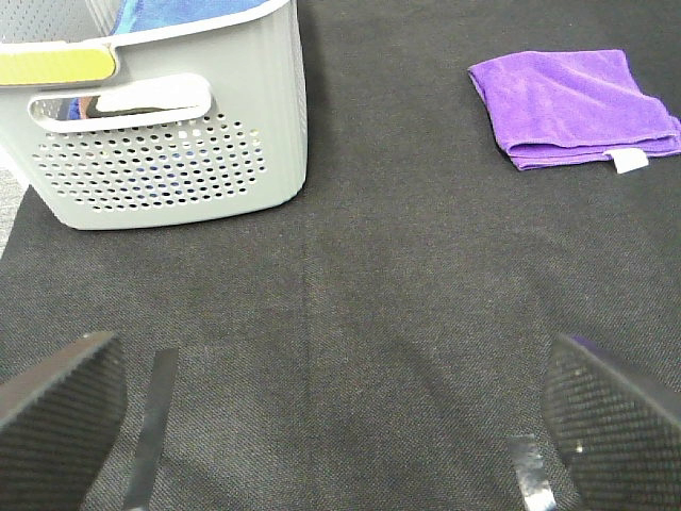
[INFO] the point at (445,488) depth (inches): 12
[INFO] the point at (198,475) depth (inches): 13
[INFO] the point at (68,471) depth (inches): 4
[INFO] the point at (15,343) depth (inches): 16
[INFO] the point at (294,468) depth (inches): 13
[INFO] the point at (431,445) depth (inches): 13
